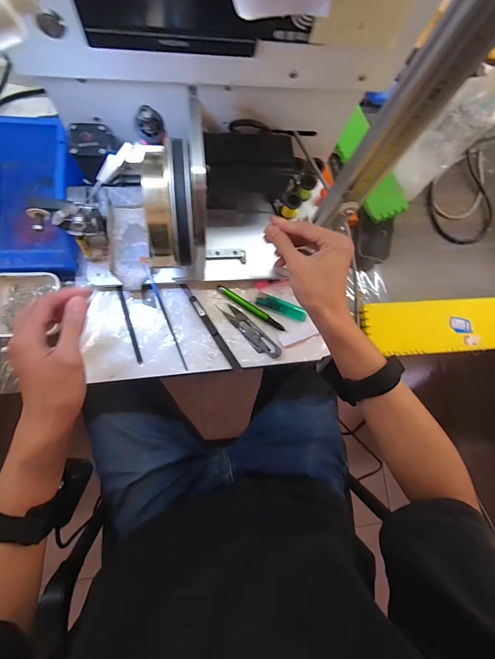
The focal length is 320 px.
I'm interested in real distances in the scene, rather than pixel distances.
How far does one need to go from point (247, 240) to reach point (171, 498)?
0.407 metres

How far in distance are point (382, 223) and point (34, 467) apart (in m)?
0.534

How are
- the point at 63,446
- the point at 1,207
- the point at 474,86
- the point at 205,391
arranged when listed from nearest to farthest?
the point at 63,446, the point at 474,86, the point at 1,207, the point at 205,391

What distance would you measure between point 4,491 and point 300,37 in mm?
475

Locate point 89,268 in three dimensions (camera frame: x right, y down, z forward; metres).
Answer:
(-0.213, -0.082, 0.433)

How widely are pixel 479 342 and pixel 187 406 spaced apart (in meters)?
0.801

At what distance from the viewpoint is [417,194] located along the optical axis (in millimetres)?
525

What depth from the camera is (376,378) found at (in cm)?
34.9

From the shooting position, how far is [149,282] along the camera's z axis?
439mm

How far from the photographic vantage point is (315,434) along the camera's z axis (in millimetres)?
559

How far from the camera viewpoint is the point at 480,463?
4.507 ft

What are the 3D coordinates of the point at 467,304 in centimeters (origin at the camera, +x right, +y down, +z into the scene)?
(34.2, -3.9, 50.2)

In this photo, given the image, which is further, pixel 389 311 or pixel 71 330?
pixel 389 311

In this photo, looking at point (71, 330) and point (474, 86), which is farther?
point (474, 86)

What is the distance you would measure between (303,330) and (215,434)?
690mm

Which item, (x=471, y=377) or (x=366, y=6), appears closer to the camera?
(x=366, y=6)

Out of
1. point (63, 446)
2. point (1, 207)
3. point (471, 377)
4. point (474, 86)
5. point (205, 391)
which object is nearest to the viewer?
point (63, 446)

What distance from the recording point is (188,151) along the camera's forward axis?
0.907 ft

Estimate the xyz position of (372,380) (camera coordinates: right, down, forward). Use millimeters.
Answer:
(137, 56, 351)

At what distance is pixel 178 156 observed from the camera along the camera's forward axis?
27.4 cm

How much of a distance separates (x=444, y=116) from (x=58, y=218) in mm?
467

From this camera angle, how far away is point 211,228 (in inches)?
18.21

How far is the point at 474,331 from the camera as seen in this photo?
0.502m
